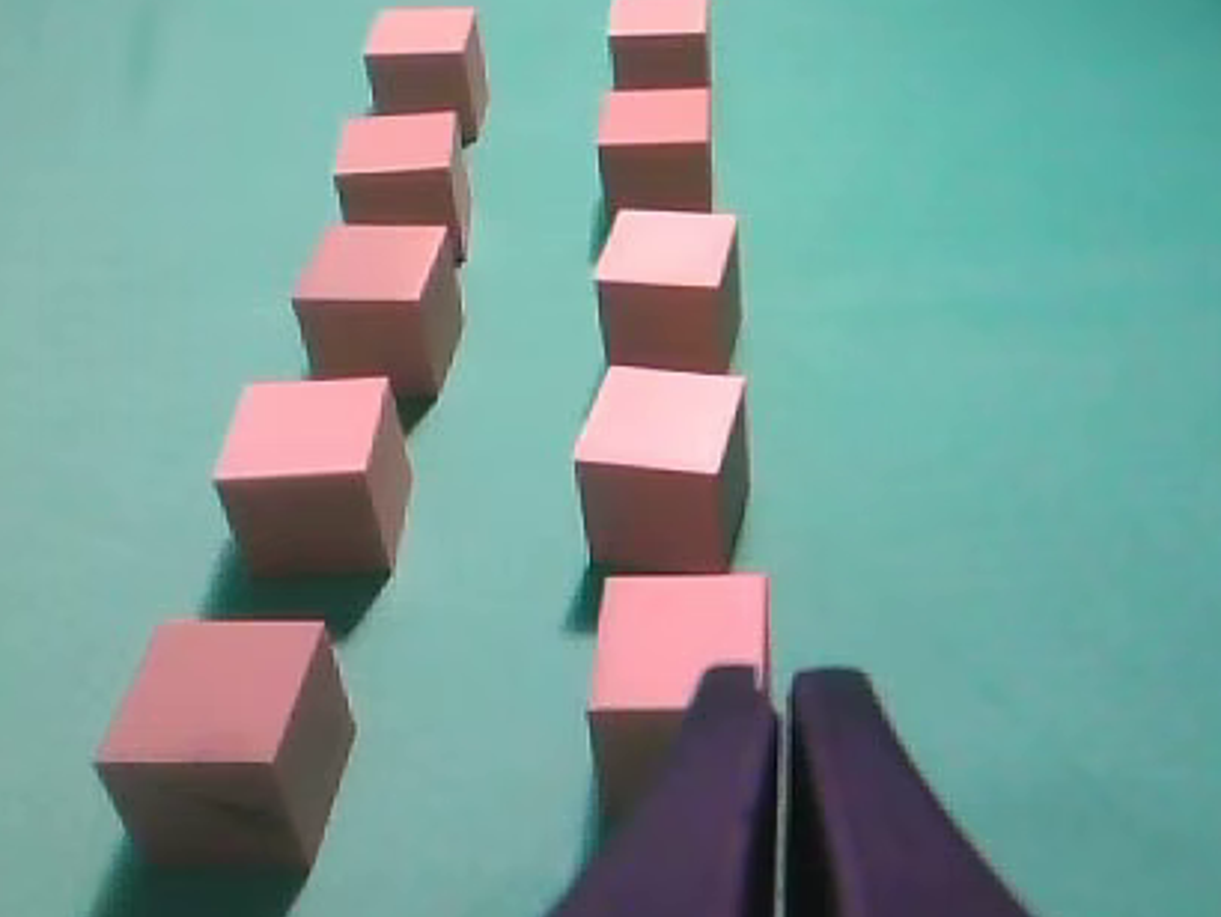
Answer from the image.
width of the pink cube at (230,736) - 0.041 metres
